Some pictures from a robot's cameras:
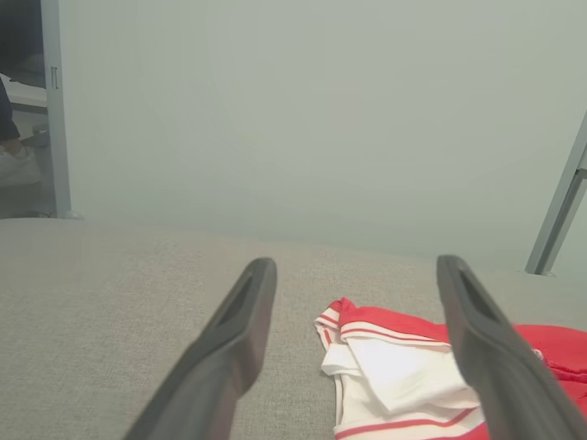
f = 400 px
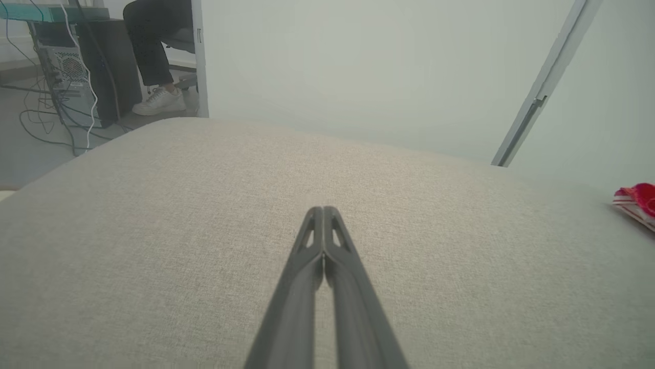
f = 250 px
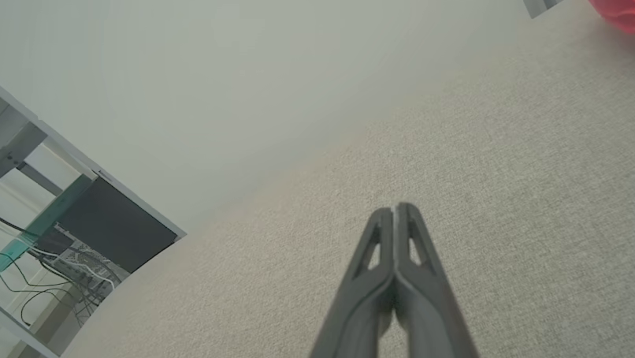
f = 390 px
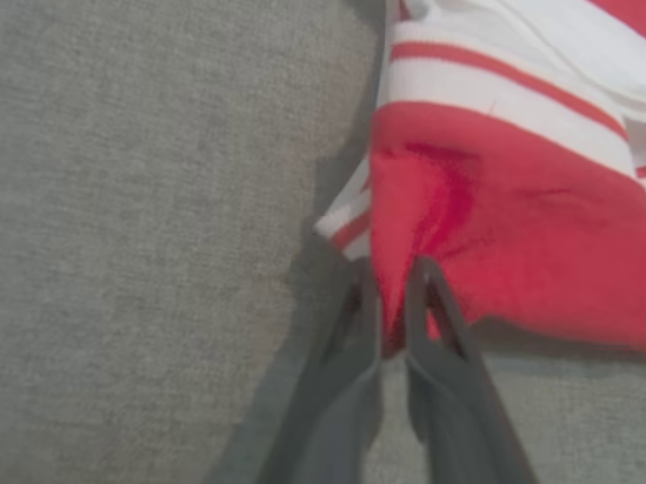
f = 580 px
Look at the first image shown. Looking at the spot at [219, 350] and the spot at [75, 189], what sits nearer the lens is the spot at [219, 350].
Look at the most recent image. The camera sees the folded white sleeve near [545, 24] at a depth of 0.15 meters.
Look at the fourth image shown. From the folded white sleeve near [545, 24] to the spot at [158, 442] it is 0.13 meters.
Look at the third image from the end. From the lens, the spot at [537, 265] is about 0.26 meters away.
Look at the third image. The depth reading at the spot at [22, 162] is 1.79 meters.
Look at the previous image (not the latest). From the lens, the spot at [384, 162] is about 0.36 meters away.
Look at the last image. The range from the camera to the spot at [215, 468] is 0.11 meters.
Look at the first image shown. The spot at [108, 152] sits 0.76 meters from the camera.
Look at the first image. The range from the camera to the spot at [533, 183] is 0.75 meters.
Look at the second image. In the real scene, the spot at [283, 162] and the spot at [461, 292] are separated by 0.27 meters, point to point.
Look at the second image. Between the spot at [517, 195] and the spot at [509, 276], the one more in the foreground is the spot at [509, 276].
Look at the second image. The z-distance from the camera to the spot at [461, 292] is 0.22 meters.
